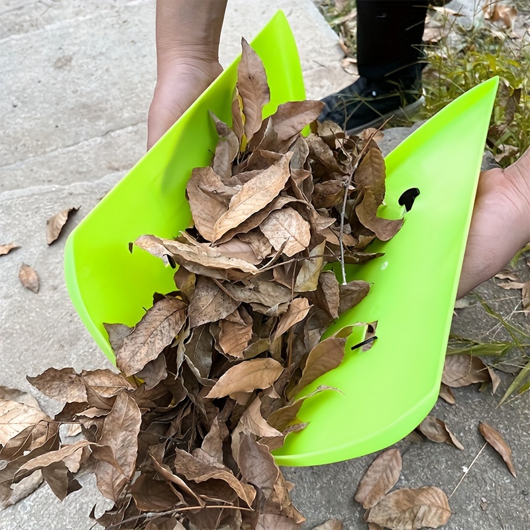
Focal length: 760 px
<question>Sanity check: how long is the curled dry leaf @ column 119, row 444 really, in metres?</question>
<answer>Around 0.09 metres.</answer>
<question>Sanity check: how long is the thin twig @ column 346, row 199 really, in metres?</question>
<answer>Around 0.18 metres.</answer>
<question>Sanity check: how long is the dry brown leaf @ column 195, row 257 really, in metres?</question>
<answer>Around 0.12 metres.</answer>
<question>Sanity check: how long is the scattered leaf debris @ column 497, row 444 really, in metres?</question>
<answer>Around 0.08 metres.</answer>
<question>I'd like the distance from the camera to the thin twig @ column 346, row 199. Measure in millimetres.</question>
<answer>Around 828 millimetres.</answer>
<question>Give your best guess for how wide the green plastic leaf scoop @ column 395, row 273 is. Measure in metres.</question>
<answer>Around 0.37 metres.</answer>
